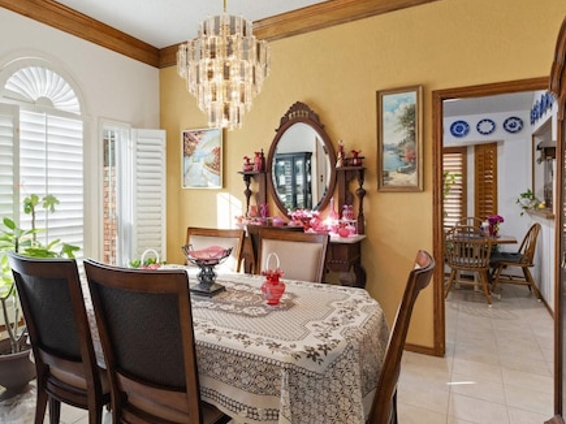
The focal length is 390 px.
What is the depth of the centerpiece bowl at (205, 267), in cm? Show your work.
Opposite edges: (208, 246), (208, 296)
Actual size ~ 26.8 cm
Apparent size = 296 - 246 = 50 px
Depth = focal length * actual size / apparent size = 390 * 26.8 / 50 = 209.0 cm
